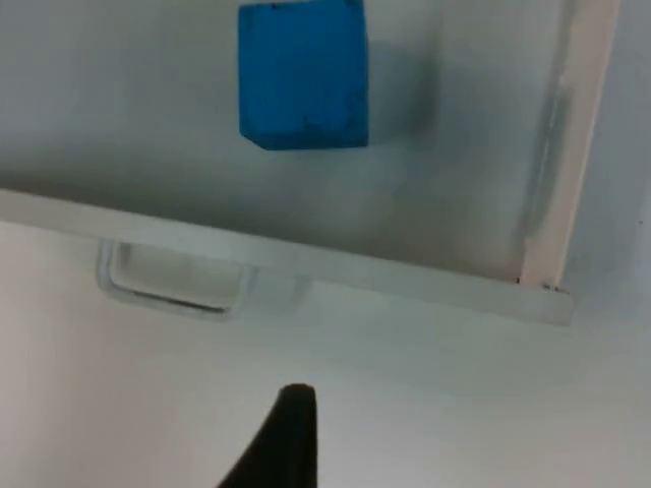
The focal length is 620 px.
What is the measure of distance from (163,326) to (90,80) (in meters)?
0.126

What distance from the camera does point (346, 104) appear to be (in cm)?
23.9

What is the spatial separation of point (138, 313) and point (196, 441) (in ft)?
0.218

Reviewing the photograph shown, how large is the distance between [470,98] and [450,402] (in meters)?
0.142

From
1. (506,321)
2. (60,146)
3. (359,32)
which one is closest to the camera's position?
(359,32)

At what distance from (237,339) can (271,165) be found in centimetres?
8.5

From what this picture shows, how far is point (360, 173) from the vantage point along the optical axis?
0.964 feet

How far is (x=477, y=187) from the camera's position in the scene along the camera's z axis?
289mm

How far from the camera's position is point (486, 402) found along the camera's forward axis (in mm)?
281

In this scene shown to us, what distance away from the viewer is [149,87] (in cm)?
30.4

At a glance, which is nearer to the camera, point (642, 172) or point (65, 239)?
point (642, 172)

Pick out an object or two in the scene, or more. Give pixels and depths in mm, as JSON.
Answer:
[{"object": "block", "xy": [303, 72], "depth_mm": 240}, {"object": "handle", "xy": [174, 291], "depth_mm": 296}]

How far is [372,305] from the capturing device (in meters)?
0.289

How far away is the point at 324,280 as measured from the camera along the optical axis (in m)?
0.234

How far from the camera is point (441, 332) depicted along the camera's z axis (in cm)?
28.5

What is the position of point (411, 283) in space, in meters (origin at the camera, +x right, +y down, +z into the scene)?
(0.033, 0.008, 0.233)

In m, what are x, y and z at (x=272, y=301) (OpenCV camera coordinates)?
(-0.025, 0.019, 0.292)

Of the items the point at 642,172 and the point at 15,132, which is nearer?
the point at 642,172
